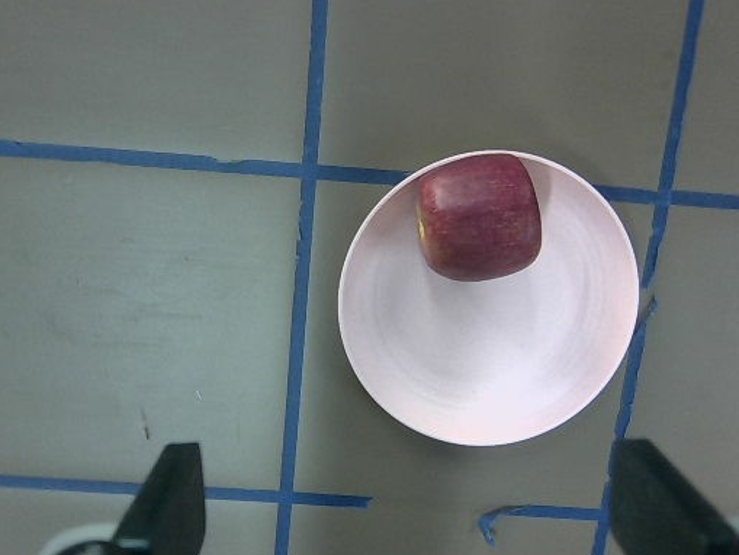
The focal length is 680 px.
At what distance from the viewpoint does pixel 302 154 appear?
0.447 meters

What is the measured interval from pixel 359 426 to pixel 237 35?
0.905ft

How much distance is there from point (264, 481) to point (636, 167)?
0.339 meters

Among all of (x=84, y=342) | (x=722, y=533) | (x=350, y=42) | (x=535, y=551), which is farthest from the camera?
(x=535, y=551)

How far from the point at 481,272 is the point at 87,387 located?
284 millimetres

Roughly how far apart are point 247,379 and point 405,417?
0.114 m

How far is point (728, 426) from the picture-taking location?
1.639 feet

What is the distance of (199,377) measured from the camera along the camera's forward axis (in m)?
0.472

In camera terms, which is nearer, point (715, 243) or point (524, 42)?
point (524, 42)

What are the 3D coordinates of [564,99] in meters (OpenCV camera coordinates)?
(0.127, -0.116, 0.449)

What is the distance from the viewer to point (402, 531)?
50.3 centimetres

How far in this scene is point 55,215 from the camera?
0.446 m

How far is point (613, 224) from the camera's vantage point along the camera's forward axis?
0.440 m

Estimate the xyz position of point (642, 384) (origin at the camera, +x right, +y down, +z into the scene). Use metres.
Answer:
(0.196, 0.077, 0.490)

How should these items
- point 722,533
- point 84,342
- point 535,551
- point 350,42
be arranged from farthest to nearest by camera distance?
point 535,551 > point 84,342 > point 350,42 > point 722,533

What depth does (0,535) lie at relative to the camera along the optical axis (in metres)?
0.488

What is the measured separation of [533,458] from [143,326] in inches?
11.61

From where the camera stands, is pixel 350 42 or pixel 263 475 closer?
pixel 350 42

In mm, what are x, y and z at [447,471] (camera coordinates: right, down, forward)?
(57, 142, 496)

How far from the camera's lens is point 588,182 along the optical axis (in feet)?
1.509

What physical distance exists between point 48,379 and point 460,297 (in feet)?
0.958

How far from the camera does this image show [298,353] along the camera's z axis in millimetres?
473
